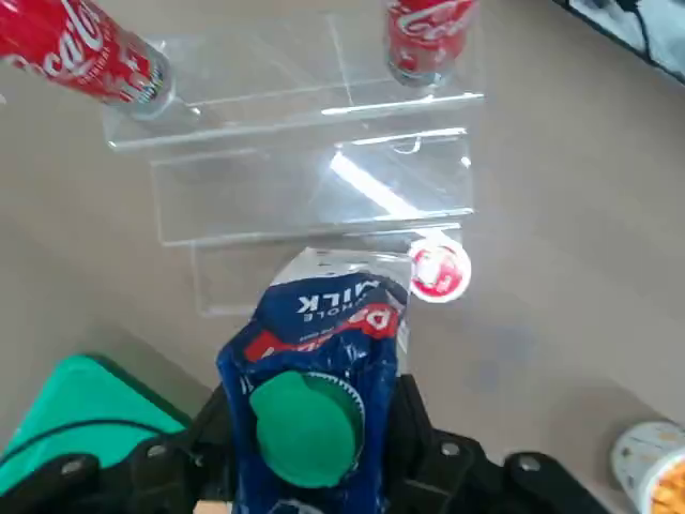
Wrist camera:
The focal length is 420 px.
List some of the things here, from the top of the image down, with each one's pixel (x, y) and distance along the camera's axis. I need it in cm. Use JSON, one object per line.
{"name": "red coca-cola can", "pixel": [425, 39], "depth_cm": 21.3}
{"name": "red coca-cola can", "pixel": [74, 44], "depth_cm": 21.3}
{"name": "clear acrylic shelf", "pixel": [246, 81], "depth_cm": 30.3}
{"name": "clear acrylic shelf", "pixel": [421, 179], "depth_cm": 44.5}
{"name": "red and white lid", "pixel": [442, 270], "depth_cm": 34.4}
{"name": "clear acrylic shelf", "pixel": [230, 280], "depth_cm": 47.7}
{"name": "white snack cup", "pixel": [640, 457], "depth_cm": 41.4}

